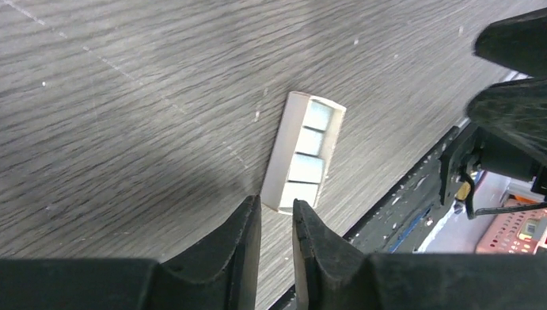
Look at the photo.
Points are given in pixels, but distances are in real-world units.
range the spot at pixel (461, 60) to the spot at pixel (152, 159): 12 in.
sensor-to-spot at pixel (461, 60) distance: 12 in.
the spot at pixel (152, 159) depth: 5 in.
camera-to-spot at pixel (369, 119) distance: 9 in.
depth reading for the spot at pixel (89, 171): 4 in.
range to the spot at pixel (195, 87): 5 in.
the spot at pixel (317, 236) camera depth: 4 in.
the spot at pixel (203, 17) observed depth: 5 in.
